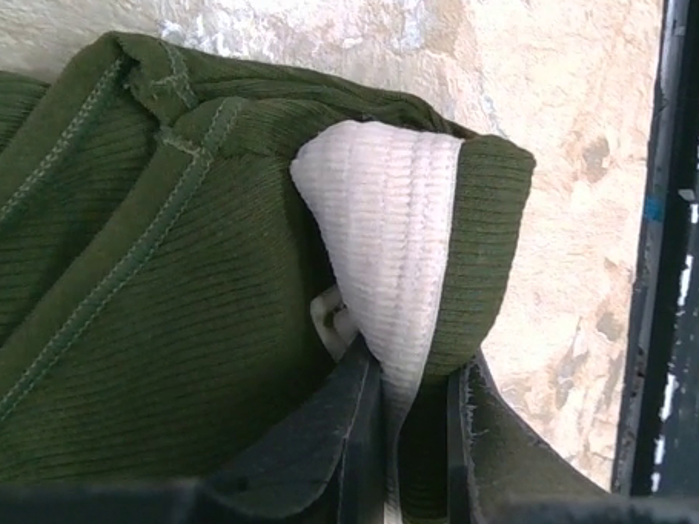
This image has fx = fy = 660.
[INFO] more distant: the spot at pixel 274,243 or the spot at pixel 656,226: the spot at pixel 656,226
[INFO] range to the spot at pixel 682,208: 20.7 cm
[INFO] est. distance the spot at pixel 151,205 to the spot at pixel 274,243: 2.3 cm
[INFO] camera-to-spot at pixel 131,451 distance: 12.7 cm
